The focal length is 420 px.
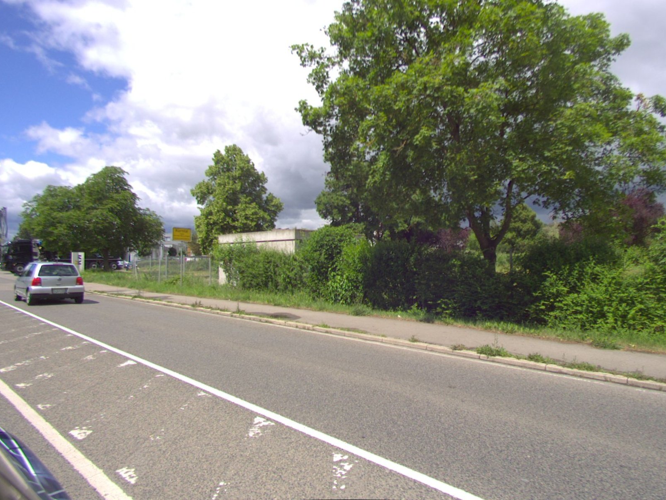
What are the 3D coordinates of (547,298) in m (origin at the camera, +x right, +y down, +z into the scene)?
(4.96, 1.08, 9.38)

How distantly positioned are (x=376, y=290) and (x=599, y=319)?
246 inches

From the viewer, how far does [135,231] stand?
144 ft

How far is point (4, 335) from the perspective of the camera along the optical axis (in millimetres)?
8353

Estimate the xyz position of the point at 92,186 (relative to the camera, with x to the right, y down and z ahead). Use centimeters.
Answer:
(-2284, -588, 4067)

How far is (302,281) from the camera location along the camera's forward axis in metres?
15.8

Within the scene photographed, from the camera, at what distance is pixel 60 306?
14054 millimetres

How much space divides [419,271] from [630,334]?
17.2ft

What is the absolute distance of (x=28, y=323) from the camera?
9968 millimetres

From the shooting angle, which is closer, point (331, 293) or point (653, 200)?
point (653, 200)

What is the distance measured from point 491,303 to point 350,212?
1110 inches

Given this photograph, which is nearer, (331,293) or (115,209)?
(331,293)

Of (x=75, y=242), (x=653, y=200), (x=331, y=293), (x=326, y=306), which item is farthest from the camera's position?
(x=75, y=242)

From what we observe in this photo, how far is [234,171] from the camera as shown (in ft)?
125

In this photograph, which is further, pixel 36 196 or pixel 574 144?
pixel 36 196

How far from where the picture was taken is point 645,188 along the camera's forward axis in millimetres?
9569

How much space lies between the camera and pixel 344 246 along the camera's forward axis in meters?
14.7

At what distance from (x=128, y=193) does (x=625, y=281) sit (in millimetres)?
42999

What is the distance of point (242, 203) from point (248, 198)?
1845 millimetres

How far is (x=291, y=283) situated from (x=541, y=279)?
924 centimetres

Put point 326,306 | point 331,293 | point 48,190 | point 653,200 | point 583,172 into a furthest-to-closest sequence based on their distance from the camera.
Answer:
1. point 48,190
2. point 331,293
3. point 326,306
4. point 583,172
5. point 653,200

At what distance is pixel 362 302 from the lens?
1370cm

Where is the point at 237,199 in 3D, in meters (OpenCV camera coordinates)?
(-8.68, -4.49, 38.47)
